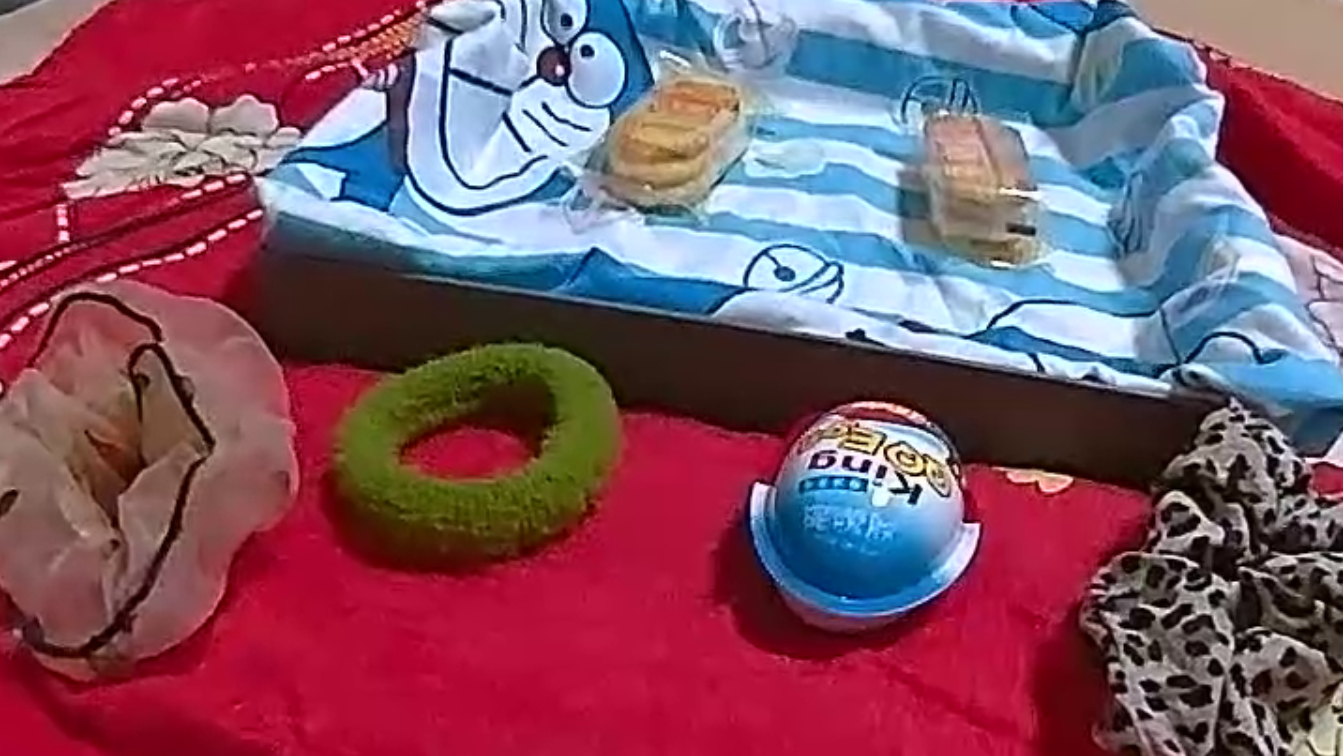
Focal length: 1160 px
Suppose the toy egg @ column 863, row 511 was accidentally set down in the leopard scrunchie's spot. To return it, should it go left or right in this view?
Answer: Left
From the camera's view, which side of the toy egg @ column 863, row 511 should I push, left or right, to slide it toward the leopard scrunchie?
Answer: Left
